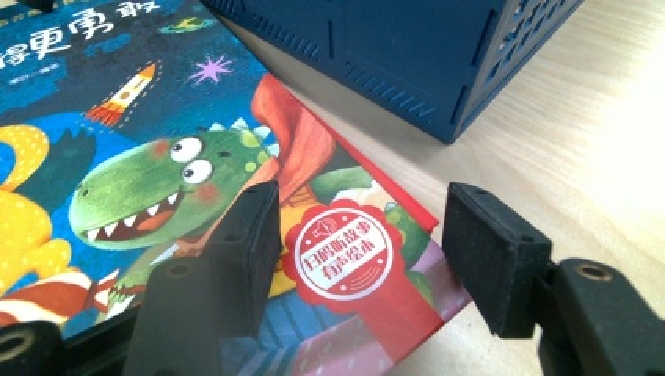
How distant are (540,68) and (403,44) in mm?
116

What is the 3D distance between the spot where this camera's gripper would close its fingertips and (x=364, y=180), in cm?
0.9

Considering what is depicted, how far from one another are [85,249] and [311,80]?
0.525ft

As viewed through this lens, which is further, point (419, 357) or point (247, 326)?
point (419, 357)

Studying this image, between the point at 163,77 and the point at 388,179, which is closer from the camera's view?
the point at 388,179

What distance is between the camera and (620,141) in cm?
18.4

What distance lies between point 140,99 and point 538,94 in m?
0.220

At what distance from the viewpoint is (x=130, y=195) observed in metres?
0.113

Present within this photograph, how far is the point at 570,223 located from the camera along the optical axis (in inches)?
6.28

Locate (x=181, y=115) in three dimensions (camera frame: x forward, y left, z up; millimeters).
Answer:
(147, 65, 31)

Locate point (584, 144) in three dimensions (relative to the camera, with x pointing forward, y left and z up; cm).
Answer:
(18.4, -13.7, 2.3)

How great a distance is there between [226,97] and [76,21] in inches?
4.83

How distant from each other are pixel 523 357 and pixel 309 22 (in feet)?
0.637

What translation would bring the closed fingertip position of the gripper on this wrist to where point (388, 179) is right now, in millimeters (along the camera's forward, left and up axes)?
(2, -10, 9)

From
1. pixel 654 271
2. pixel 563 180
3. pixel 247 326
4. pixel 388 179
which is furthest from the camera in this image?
pixel 563 180

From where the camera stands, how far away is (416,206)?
10.5 cm

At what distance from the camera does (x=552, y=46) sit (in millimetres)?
230

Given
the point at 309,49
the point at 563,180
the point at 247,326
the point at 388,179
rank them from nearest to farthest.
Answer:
the point at 247,326
the point at 388,179
the point at 563,180
the point at 309,49

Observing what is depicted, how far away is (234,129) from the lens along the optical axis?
0.138 m

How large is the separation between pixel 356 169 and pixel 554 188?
0.115 meters

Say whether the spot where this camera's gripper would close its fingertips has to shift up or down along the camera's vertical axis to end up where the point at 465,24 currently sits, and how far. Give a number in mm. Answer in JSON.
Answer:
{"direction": "up", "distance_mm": 71}

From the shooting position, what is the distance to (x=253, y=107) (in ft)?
0.492

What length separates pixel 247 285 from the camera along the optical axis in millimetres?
69

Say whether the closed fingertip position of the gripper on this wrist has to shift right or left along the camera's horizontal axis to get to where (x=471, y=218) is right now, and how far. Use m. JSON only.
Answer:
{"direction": "right", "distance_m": 0.025}

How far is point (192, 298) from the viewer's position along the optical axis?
0.055 meters

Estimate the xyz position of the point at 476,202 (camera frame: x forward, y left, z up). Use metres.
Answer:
(0.084, -0.036, -0.004)

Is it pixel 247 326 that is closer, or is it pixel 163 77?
pixel 247 326
